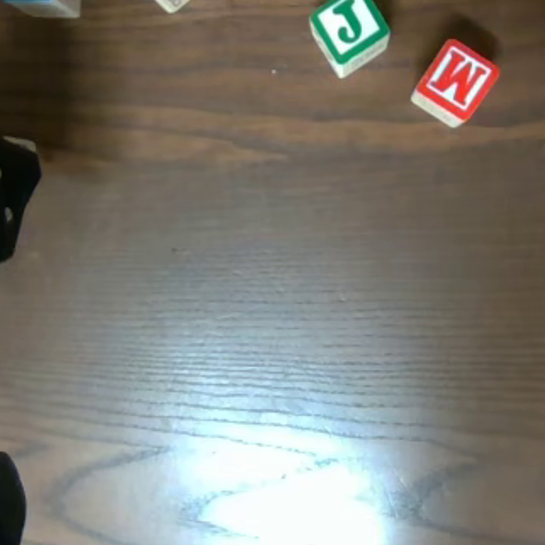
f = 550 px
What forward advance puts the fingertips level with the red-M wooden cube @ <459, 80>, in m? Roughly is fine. 0.21 metres
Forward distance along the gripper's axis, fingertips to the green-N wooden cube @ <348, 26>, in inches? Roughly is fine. 9 inches
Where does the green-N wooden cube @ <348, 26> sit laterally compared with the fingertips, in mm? 32 millimetres to the right
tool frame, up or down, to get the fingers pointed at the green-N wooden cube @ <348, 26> up
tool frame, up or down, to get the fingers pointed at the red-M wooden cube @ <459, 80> up
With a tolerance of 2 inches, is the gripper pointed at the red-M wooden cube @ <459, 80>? no
